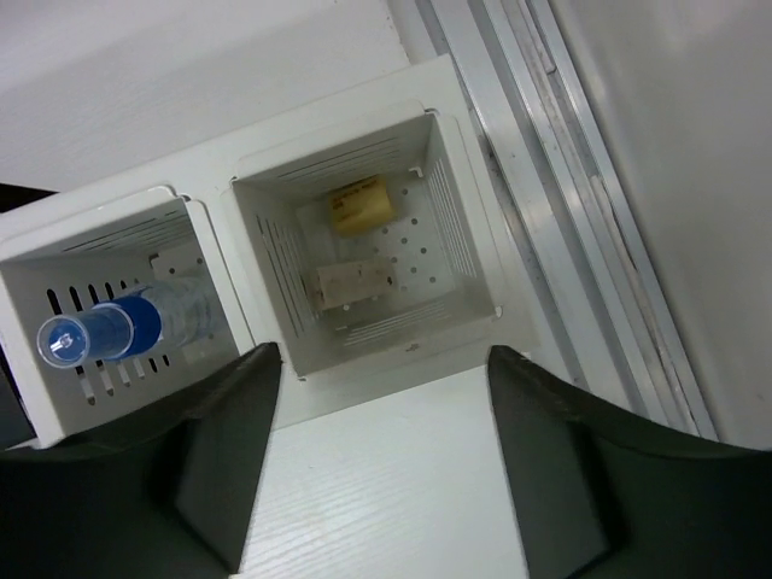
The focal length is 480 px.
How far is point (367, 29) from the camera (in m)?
0.278
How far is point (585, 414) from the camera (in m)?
0.087
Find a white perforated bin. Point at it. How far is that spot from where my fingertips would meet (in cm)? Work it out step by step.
Where the fingertips would meet: pixel (382, 354), depth ≈ 14.9 cm
White perforated bin: pixel (438, 244), depth ≈ 26.5 cm
Ahead = object depth − fingertip depth = 26.5 − 14.9 = 11.6 cm
Right of the fingertips ≈ 3.1 cm
Down from the fingertips ≈ -4.5 cm
Distance = √(ahead² + right² + down²) = √(11.6² + 3.1² + (-4.5)²) = 12.8 cm
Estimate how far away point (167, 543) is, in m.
0.074
